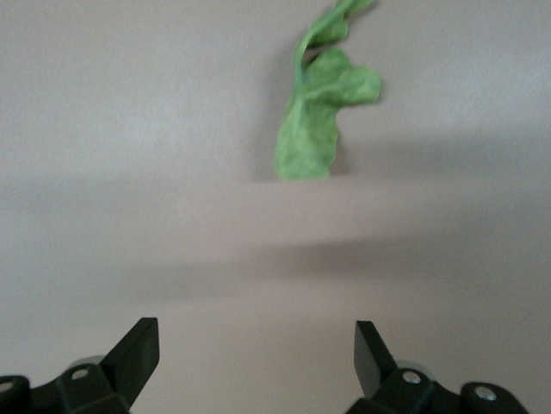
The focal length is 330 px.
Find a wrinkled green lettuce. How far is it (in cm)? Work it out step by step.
Position in the image: (328, 85)
Endpoints: (293, 82), (376, 99)
Size in the image = √((376 - 293)² + (99 - 82)²) = 85 px
True size ≈ 6.2 cm
Distance = focal length × true size / size in the image = 330 × 6.2 / 85 = 24.1 cm
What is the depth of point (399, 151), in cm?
26.4
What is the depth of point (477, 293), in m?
0.285
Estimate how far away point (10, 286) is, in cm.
31.4
